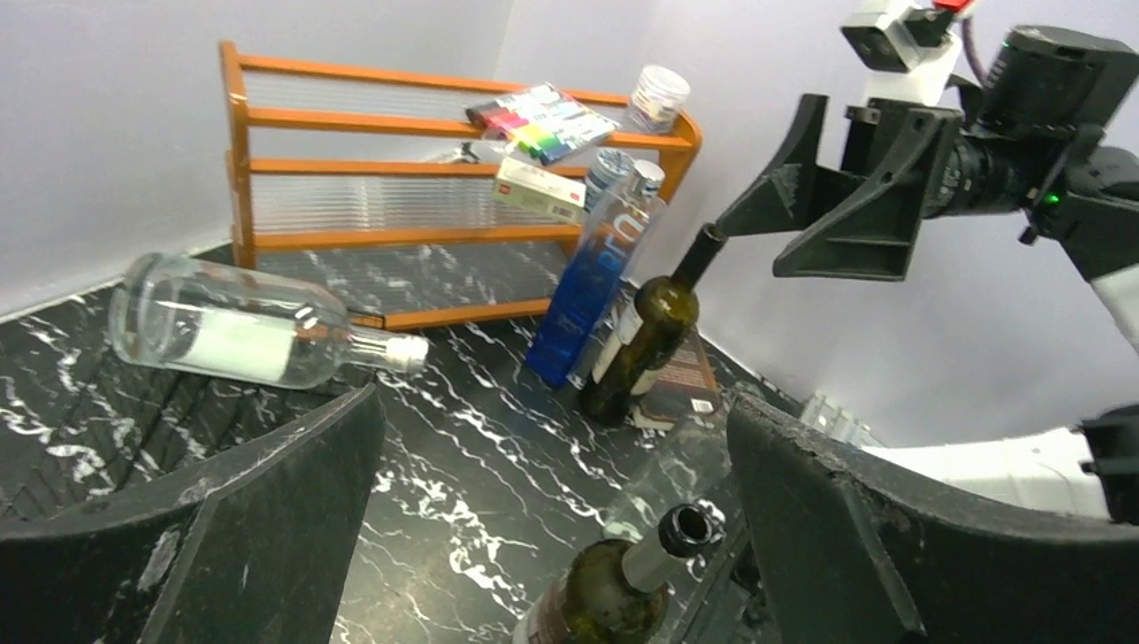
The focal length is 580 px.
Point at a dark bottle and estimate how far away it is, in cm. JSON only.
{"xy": [658, 318], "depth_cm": 62.0}
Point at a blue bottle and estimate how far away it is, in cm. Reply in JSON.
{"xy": [626, 211], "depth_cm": 58.6}
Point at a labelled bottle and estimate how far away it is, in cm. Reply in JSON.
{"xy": [219, 321], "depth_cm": 46.7}
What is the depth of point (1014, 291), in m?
0.69
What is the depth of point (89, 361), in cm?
57.8
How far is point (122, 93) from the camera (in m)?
0.57
